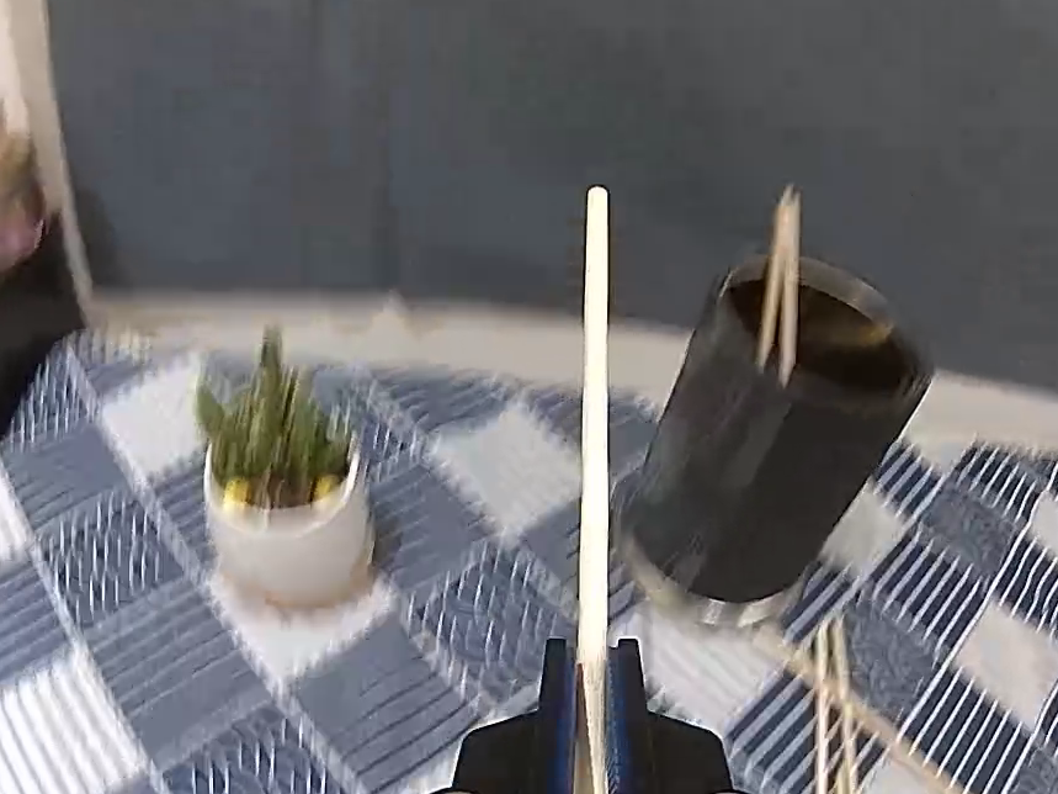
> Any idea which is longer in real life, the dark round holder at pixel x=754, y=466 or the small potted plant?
dark round holder
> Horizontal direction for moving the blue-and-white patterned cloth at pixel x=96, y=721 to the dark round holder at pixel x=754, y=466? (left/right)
right
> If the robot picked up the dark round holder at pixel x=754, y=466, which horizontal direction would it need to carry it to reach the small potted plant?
left
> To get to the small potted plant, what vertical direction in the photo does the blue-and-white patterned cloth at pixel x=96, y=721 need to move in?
up
